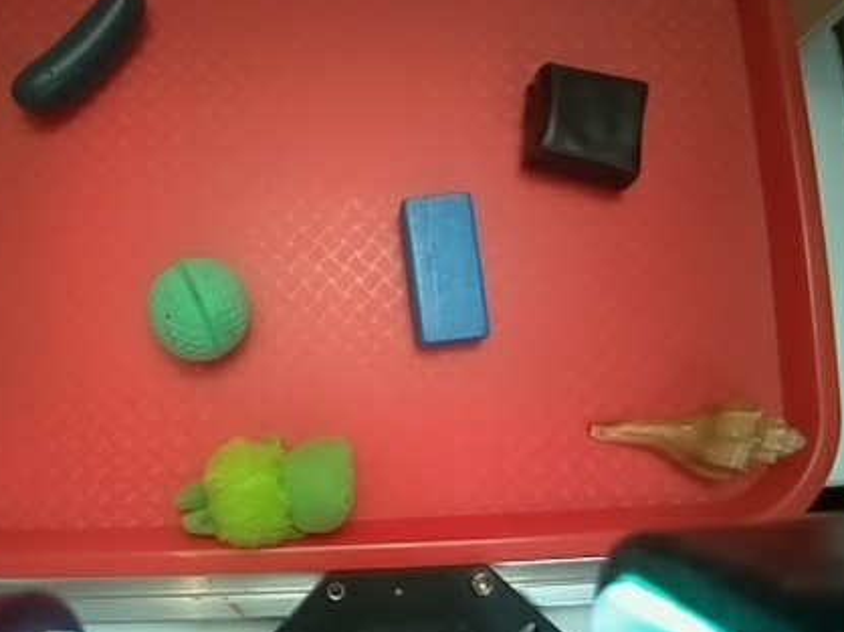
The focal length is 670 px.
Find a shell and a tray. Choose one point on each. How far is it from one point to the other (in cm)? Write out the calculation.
Shell: at (711, 443), depth ≈ 27.1 cm
Tray: at (348, 23), depth ≈ 29.8 cm
Difference across the image ≈ 24.2 cm
Depth difference = 29.8 - 27.1 = 2.7 cm
Total distance = √(difference across the image² + depth difference²) = √(24.2² + 2.7²) = 24.4 cm
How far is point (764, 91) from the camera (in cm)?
29.2
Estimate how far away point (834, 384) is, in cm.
27.2
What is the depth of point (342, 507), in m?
0.257
